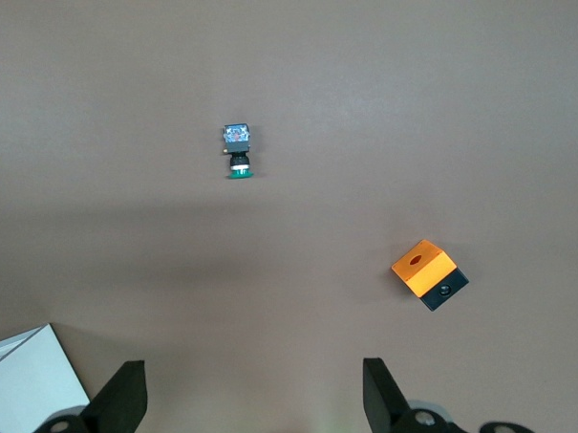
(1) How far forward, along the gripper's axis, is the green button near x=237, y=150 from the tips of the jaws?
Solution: 399 mm
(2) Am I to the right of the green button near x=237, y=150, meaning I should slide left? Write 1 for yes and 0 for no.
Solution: 1
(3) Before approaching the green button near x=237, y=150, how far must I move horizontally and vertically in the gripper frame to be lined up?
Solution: 47 mm to the left, 133 mm up
